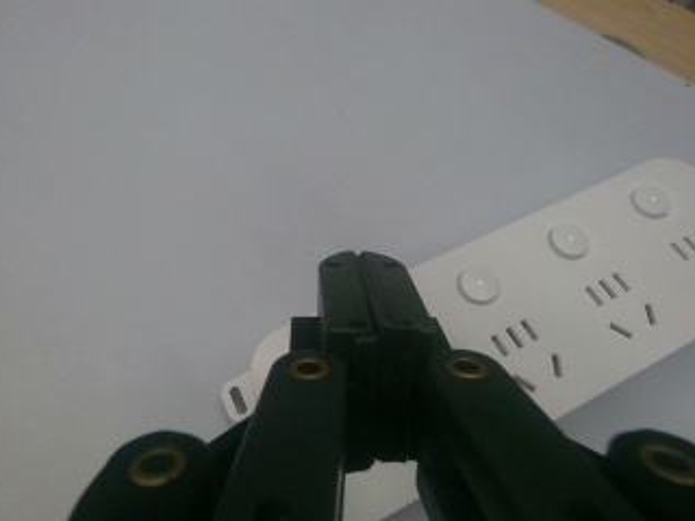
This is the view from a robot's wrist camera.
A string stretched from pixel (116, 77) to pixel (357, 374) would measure 25 centimetres.
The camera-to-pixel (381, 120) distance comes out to 25 centimetres.
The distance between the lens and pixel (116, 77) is 25 centimetres.
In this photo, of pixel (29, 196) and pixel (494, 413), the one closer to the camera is pixel (494, 413).
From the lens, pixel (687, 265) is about 18 centimetres away.
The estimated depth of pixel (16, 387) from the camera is 17 centimetres.
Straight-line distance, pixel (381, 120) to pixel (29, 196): 18 centimetres.
